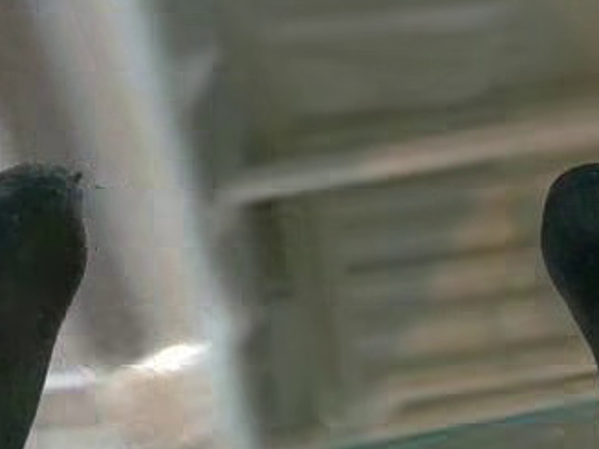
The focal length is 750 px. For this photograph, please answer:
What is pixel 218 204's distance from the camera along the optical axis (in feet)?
1.017

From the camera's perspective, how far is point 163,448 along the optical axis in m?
0.284

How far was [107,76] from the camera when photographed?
7.49 inches

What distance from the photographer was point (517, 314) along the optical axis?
459 millimetres

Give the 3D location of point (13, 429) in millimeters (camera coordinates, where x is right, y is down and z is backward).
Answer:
(-31, 22, -83)

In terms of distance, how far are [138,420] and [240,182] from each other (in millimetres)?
106

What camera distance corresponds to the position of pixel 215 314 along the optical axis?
0.272 m

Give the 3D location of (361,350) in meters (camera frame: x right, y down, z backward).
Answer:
(0.037, 0.076, -0.460)

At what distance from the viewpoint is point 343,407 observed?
1.448ft

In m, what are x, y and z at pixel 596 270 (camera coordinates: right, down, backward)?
(0.036, 0.006, -0.093)

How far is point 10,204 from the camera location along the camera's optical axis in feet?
0.263

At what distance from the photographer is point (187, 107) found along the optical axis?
0.273 meters

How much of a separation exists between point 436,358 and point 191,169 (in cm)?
24.2

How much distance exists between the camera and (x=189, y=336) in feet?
0.830

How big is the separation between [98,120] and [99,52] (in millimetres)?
18
